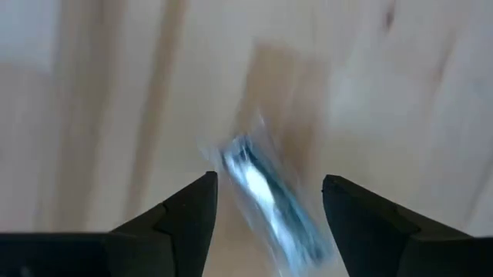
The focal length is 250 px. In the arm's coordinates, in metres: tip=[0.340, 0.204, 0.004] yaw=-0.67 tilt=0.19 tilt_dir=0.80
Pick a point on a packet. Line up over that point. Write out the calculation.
Packet: at (268, 198)
Going straight down, the gripper lands at: (267, 172)
Offset right in the picture ≈ 0.001 m
Offset up in the picture ≈ -0.014 m
Picture right, in the arm's axes = (cos(yaw), sin(yaw)) = (cos(-0.67), sin(-0.67)) = (0.784, -0.621)
Picture up, in the arm's axes = (-sin(yaw), cos(yaw)) = (0.621, 0.784)
Move = offset right × picture right + offset up × picture up = 0.001 × (0.784, -0.621) + (-0.014) × (0.621, 0.784) = (-0.008, -0.012) m
Goal = tip + move = (0.340, 0.204) + (-0.008, -0.012) = (0.332, 0.192) m
Distance to move = √((-0.008)² + (-0.012)²) = 0.014 m
Lined up already (within 0.02 m)? 0.014 < 0.02, so yes
